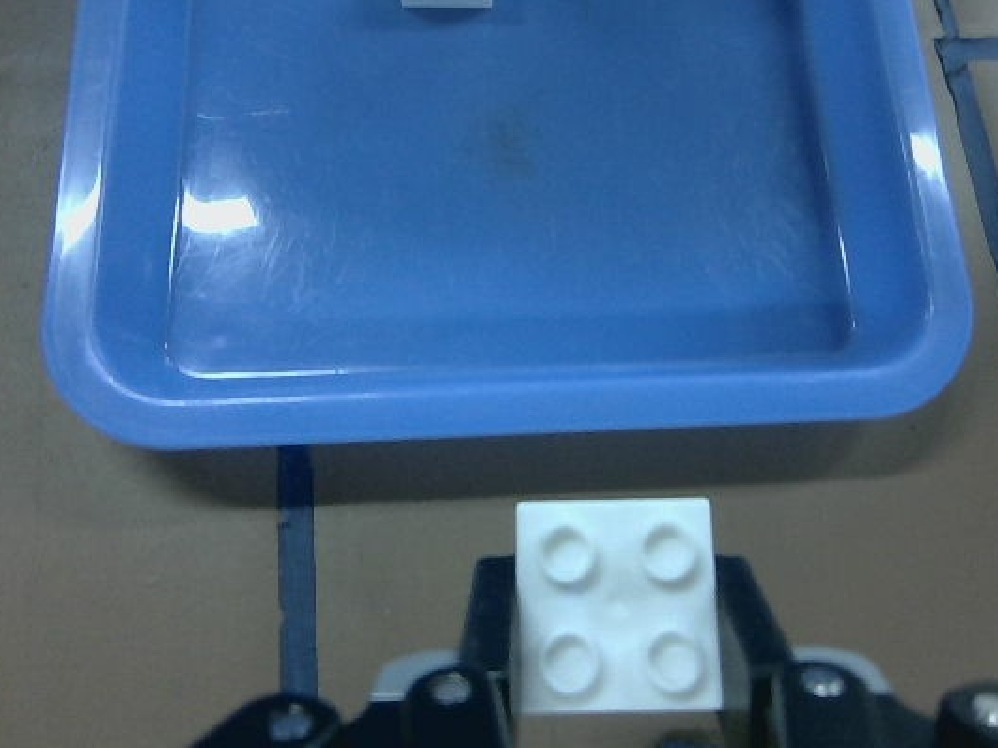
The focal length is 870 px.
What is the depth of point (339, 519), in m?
0.26
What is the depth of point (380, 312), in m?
0.28
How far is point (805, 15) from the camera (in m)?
0.32
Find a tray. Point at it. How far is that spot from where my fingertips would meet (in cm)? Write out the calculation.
Where the fingertips would meet: pixel (613, 617), depth ≈ 16.0 cm
Tray: pixel (638, 194), depth ≈ 29.4 cm
Forward = object depth − fingertip depth = 29.4 − 16.0 = 13.4 cm
Right of the fingertips ≈ 1.8 cm
Down from the fingertips ≈ -9.3 cm
Straight-line distance = √(forward² + right² + down²) = √(13.4² + 1.8² + (-9.3)²) = 16.4 cm
